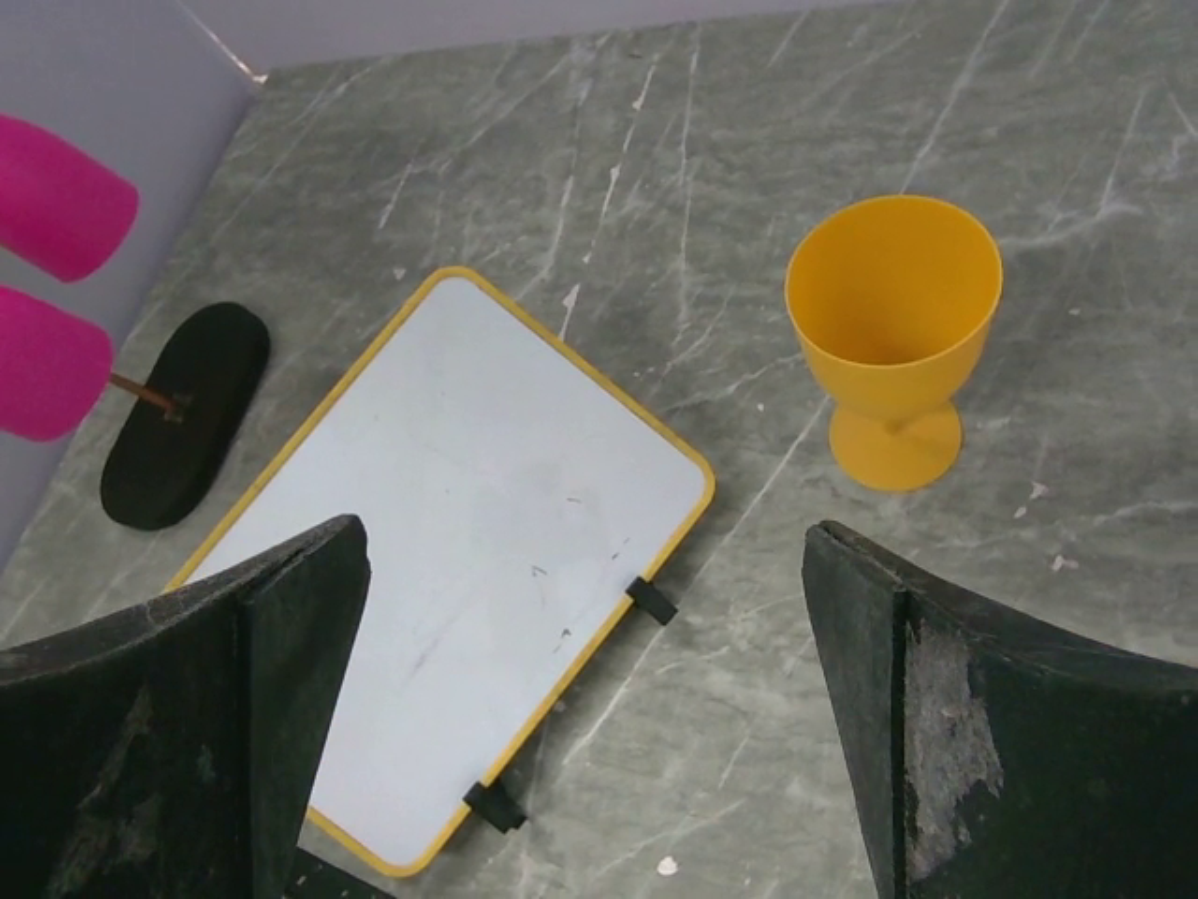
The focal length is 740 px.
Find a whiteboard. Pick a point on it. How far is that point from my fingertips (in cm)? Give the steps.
Where the fingertips would meet: at (597, 527), depth: about 14.9 cm
Whiteboard: at (513, 487), depth: about 42.8 cm
Forward = object depth - fingertip depth = 42.8 - 14.9 = 27.9 cm
Right of the fingertips: about -5.4 cm
Down from the fingertips: about 0.8 cm
Straight-line distance = sqrt(forward^2 + right^2 + down^2) = sqrt(27.9^2 + (-5.4)^2 + 0.8^2) = 28.4 cm
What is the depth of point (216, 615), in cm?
9.1
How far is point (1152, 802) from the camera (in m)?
0.059
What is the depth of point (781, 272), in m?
0.511
